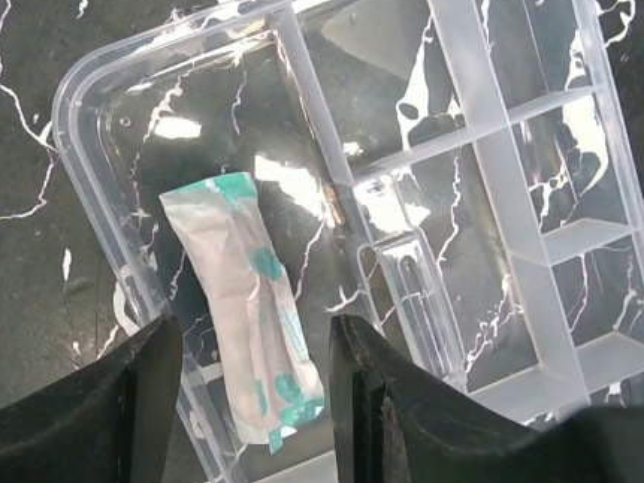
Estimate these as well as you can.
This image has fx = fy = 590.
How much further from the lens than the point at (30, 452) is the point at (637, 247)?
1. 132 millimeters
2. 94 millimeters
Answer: 1. 132 millimeters
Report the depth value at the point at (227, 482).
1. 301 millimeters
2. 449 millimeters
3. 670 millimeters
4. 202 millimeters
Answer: 4. 202 millimeters
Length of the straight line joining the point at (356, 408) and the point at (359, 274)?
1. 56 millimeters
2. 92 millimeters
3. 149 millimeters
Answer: 2. 92 millimeters
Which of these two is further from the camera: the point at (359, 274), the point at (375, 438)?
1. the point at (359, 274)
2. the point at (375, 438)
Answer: 1. the point at (359, 274)
